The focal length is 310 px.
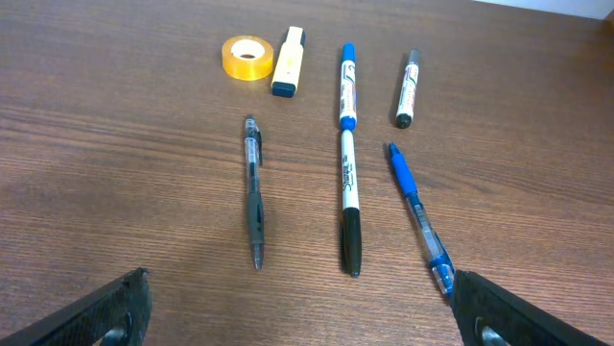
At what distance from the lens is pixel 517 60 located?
0.43 metres

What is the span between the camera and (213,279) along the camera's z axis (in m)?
0.20

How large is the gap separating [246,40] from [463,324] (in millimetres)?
331

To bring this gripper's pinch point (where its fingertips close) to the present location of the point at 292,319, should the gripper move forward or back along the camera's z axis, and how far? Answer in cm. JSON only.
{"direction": "forward", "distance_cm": 9.7}

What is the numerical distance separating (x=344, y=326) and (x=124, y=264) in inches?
5.74

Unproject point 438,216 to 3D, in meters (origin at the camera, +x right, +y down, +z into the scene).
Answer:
(0.109, 0.036, 0.252)

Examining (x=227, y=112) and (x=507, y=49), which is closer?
(x=227, y=112)

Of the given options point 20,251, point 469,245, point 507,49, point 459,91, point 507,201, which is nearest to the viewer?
point 20,251

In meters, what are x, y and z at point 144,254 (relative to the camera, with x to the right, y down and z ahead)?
(-0.106, 0.054, 0.204)

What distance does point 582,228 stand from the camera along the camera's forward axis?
10.36 inches

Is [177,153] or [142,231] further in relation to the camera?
[177,153]

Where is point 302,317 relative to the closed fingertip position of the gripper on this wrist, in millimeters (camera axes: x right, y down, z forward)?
(-1, 56, 98)

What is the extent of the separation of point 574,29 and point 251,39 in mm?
548

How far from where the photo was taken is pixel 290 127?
293 mm

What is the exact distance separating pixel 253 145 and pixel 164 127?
83 mm

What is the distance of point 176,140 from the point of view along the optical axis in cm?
26.6

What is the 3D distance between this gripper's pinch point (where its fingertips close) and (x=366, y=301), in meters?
0.13

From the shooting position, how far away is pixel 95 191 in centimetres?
22.7

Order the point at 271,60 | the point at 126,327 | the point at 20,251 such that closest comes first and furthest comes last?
the point at 126,327 → the point at 20,251 → the point at 271,60

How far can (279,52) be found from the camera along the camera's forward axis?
1.205 feet

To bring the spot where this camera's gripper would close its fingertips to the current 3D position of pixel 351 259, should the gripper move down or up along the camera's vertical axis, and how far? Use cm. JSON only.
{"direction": "down", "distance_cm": 2.5}

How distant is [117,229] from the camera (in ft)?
0.70

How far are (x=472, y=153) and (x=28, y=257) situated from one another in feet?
1.19

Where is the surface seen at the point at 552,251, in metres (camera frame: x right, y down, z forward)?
(0.197, 0.063, 0.245)

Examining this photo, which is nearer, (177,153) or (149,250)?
(149,250)

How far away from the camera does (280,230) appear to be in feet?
0.75

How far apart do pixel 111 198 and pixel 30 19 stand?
279 mm
